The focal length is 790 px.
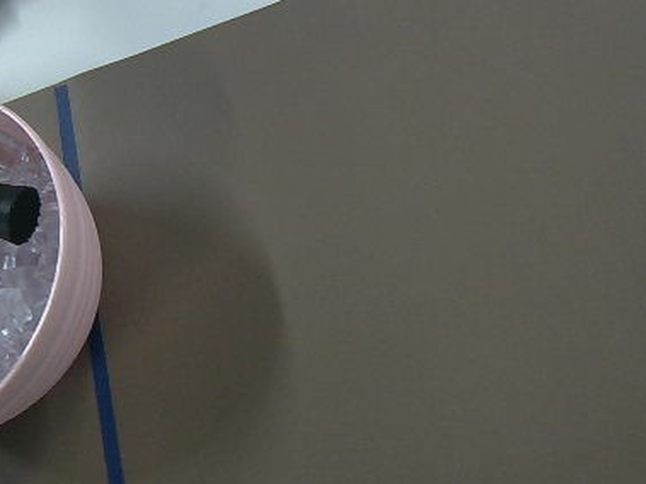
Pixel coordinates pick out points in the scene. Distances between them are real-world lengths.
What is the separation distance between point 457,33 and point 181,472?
307 mm

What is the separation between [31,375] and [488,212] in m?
0.259

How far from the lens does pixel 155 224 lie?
504mm

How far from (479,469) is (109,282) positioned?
253mm

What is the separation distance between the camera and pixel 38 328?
396 mm

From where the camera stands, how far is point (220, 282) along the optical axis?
1.577 ft

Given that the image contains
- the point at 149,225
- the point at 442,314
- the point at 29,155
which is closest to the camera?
the point at 442,314

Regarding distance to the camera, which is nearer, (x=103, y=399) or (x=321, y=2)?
(x=103, y=399)

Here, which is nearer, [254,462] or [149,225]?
[254,462]

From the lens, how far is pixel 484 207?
0.447 meters

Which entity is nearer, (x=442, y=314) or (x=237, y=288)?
(x=442, y=314)

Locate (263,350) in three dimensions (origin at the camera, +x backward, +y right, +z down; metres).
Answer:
(-0.461, -0.034, 0.063)

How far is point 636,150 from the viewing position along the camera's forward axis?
1.414 feet

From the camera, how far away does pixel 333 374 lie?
44.5 centimetres

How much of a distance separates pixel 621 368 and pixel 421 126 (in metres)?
0.179

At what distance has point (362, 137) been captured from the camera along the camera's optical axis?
480 millimetres

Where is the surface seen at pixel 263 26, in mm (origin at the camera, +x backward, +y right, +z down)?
(-522, -38, -140)

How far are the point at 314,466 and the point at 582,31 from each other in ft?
0.963

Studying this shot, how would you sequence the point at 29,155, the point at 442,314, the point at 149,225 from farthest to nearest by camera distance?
the point at 149,225
the point at 29,155
the point at 442,314

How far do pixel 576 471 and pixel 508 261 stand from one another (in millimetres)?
116

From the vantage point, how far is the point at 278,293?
0.467 metres

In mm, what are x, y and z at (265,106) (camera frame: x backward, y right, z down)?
(-505, -36, -86)

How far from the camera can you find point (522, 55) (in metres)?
0.466
